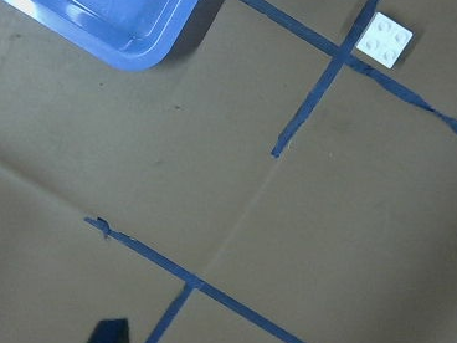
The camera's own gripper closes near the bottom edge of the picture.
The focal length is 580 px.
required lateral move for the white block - right
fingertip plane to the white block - 30.1 cm
